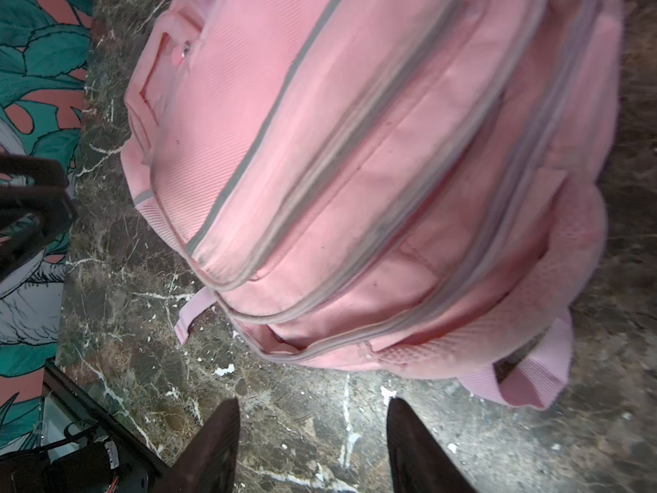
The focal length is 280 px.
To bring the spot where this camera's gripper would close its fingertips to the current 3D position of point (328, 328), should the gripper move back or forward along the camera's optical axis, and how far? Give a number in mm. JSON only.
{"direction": "forward", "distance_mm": 84}

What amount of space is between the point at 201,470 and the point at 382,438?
18.5 centimetres

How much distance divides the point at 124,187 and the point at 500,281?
1.671 feet

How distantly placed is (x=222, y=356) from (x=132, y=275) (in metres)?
0.218

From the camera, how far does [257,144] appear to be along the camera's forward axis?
15.4 cm

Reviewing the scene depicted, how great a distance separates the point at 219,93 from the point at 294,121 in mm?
73

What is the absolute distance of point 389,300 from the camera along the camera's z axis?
0.162 m

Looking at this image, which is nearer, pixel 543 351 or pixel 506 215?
pixel 506 215

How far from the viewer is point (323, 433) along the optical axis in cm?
23.3

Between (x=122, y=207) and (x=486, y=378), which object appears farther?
(x=122, y=207)

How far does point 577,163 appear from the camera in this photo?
0.450 feet

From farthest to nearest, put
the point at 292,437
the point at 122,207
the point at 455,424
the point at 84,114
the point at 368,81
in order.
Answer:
the point at 84,114, the point at 122,207, the point at 292,437, the point at 455,424, the point at 368,81

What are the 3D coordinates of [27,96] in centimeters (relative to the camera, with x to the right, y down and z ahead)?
(-56.5, -26.3, 48.9)

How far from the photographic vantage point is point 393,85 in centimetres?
12.5

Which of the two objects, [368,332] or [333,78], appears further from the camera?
[368,332]

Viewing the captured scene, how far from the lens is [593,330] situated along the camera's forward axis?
0.163 meters

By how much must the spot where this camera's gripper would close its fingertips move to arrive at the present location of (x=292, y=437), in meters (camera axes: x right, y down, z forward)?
(-0.026, 0.111, 0.154)

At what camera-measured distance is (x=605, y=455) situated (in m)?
0.156

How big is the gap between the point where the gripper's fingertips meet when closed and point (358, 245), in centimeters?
7.4

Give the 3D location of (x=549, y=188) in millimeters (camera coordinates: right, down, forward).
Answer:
(105, -26, 140)

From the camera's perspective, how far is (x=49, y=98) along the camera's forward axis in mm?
517

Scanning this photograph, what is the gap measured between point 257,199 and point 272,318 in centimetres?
6.8

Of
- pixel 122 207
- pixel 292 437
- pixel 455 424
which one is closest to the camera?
pixel 455 424

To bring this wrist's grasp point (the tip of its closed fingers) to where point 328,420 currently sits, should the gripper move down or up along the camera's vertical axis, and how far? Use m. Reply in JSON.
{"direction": "down", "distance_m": 0.085}

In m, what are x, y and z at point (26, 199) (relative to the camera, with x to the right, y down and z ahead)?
(-0.131, -0.019, 0.111)

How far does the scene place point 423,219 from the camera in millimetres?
156

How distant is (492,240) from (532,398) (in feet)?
0.318
